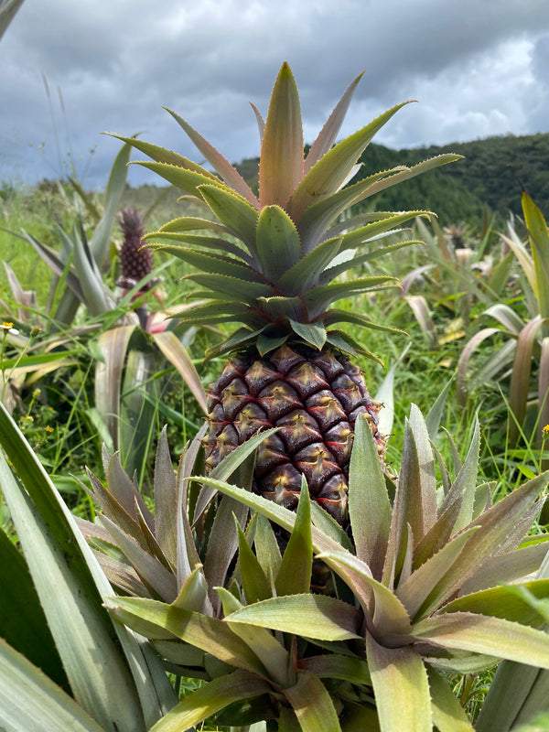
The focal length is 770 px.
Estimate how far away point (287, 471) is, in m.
0.473
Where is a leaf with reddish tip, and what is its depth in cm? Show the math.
Location: (281, 143)
Endpoints: (277, 205), (286, 64)
Apparent size = sqrt((286 - 277)**2 + (205 - 64)**2) = 141 px
Physical size ~ 8.9 cm
Depth = focal length * physical size / apparent size = 770 * 8.9 / 141 = 48.6 cm
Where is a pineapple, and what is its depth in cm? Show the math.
Location: (285, 290)
Endpoints: (282, 67), (293, 506)
Apparent size = sqrt((293 - 282)**2 + (506 - 67)**2) = 439 px
Physical size ~ 28.2 cm
Depth = focal length * physical size / apparent size = 770 * 28.2 / 439 = 49.5 cm
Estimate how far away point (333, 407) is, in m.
0.481
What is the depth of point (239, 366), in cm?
50.8
